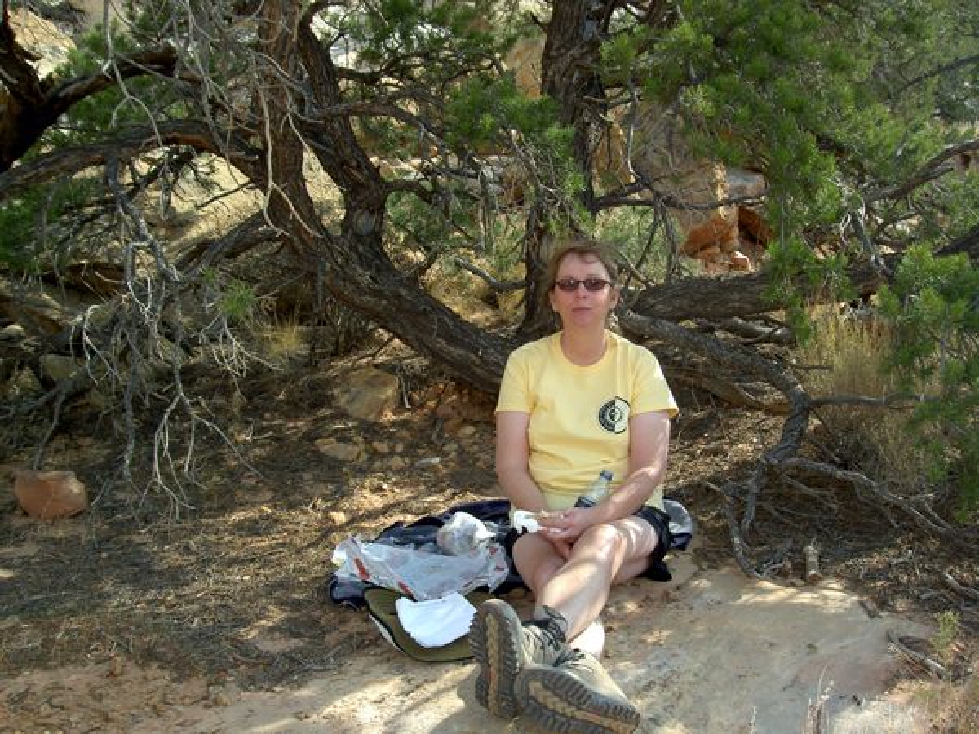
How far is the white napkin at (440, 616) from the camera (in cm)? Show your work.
Edge pixels: (397, 615), (476, 609)
Actual size ≈ 25.4 cm
Apparent size = sqrt((476 - 397)^2 + (615 - 609)^2) = 79 px
Focal length ≈ 820 px
Depth = focal length * actual size / apparent size = 820 * 25.4 / 79 = 263.6 cm
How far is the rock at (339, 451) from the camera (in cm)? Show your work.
Edge pixels: (318, 449), (360, 453)
Actual size ≈ 23.5 cm
Apparent size = sqrt((360 - 318)^2 + (453 - 449)^2) = 42 px
Depth = focal length * actual size / apparent size = 820 * 23.5 / 42 = 458.8 cm
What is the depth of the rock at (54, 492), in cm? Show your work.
Edge pixels: (14, 494), (86, 494)
Actual size ≈ 33.8 cm
Apparent size = 86 - 14 = 72 px
Depth = focal length * actual size / apparent size = 820 * 33.8 / 72 = 384.9 cm
